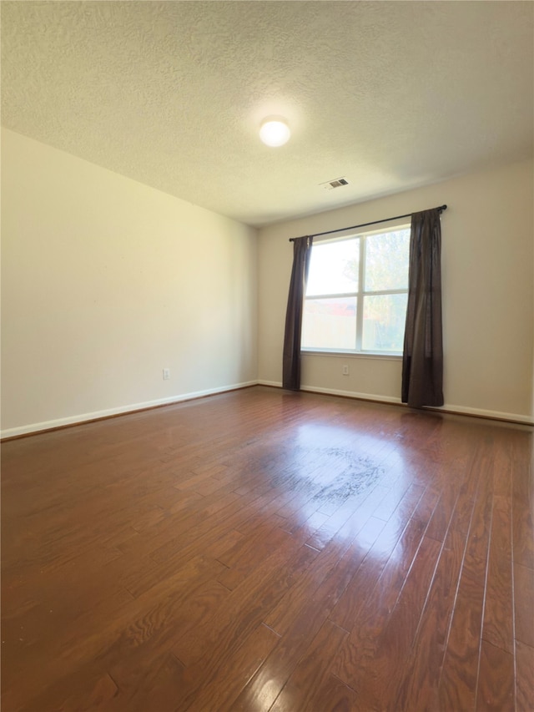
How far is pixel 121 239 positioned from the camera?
10.7ft

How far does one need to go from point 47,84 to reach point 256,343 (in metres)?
3.81

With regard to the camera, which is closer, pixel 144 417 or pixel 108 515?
pixel 108 515

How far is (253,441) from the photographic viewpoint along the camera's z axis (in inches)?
101

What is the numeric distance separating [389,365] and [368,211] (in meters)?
2.08

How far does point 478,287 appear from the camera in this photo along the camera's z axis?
3.21 m

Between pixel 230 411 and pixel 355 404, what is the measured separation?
167 cm

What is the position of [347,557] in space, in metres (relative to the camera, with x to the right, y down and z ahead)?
(0.35, 0.87, 1.26)

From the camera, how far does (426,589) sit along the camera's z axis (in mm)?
1096

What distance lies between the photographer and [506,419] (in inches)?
122

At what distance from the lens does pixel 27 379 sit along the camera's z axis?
2641mm

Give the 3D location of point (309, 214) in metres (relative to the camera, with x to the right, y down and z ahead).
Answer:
(0.65, -2.14, 4.41)

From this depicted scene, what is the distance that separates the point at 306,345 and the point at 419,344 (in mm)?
1698

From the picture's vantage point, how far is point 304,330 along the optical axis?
4.68 meters

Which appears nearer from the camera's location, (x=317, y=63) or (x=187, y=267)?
(x=317, y=63)

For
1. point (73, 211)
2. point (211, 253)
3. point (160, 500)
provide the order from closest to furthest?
point (160, 500) → point (73, 211) → point (211, 253)

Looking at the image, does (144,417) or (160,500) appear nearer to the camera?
(160,500)

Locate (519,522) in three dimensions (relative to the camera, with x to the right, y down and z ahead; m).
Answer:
(1.31, 0.86, 1.50)

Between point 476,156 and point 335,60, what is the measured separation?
6.34 feet

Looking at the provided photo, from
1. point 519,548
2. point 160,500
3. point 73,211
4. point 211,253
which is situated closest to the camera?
point 519,548

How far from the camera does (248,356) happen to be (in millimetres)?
5008

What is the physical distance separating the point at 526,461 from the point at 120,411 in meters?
3.81

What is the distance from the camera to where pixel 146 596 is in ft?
3.50
